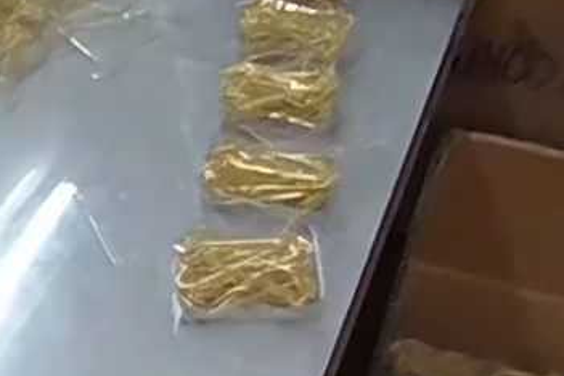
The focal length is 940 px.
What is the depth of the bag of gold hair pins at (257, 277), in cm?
49.6
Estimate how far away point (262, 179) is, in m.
0.539
